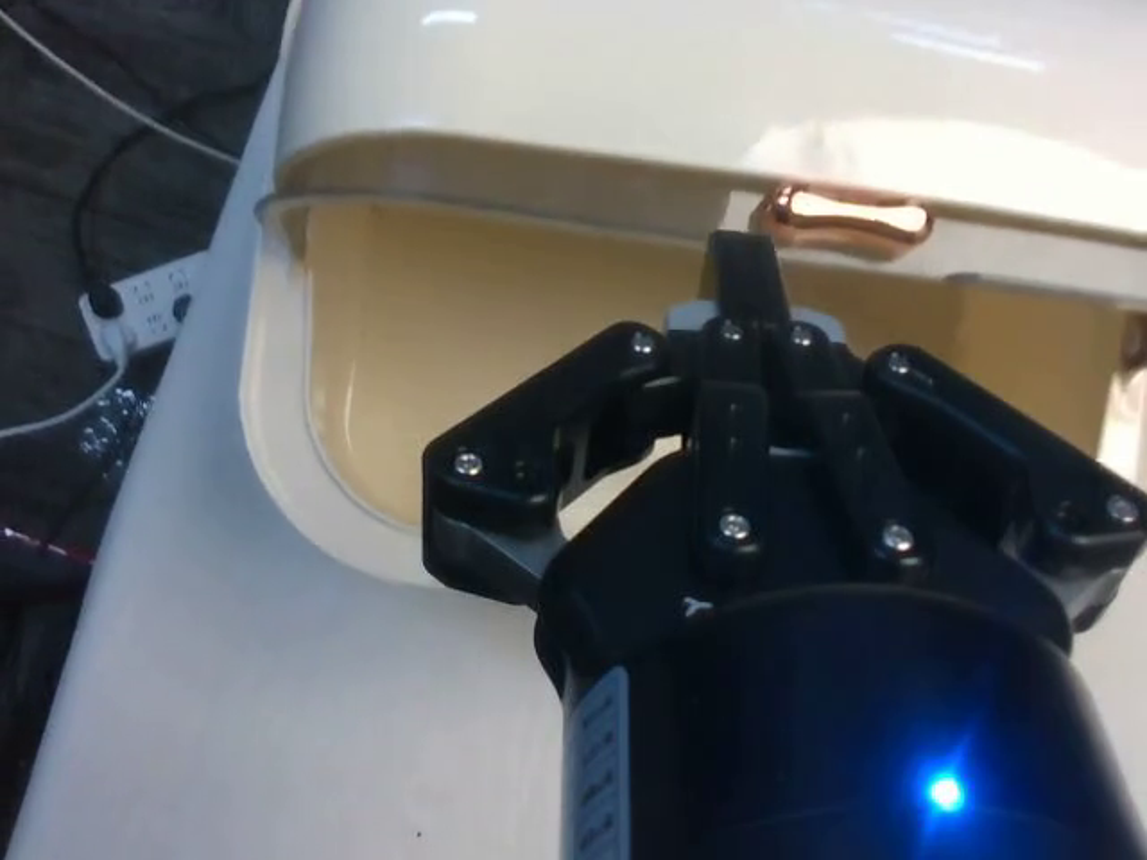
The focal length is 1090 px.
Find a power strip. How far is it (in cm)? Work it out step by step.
Pixel: (156, 294)
Endpoints: (140, 275), (165, 342)
Apparent size = √((165 - 140)² + (342 - 275)²) = 72 px
Actual size ≈ 8.9 cm
Depth = focal length · actual size / apparent size = 1090 · 8.9 / 72 = 134.7 cm
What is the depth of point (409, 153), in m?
0.285
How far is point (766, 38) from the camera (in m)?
0.297
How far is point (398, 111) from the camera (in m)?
0.284
